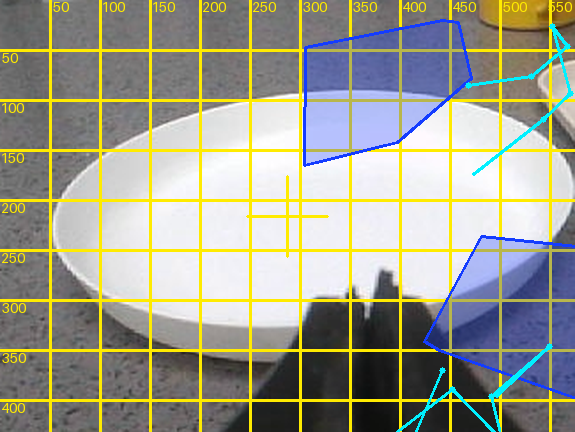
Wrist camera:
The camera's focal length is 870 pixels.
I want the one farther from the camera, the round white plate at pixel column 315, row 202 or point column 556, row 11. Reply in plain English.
Between the round white plate at pixel column 315, row 202 and point column 556, row 11, the more distant from the lens is point column 556, row 11.

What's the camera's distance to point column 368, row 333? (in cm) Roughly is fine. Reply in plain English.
The distance between the lens and point column 368, row 333 is 12 cm.

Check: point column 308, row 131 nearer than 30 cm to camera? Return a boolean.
false

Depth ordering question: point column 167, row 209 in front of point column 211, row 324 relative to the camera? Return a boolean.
false

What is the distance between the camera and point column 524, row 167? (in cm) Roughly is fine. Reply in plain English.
From the lens, point column 524, row 167 is about 34 cm away.

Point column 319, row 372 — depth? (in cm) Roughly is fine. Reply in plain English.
Point column 319, row 372 has a depth from the camera of 10 cm.

